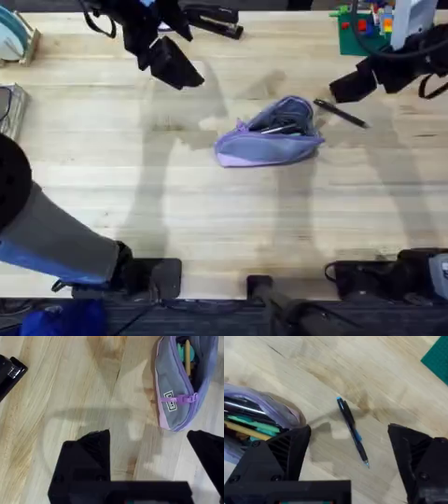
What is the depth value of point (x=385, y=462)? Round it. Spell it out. Thirteen inches.
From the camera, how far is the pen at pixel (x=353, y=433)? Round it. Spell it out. Thirteen inches.
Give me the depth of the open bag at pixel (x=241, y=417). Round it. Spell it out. Eleven inches.
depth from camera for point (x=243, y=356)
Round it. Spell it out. Thirteen inches.
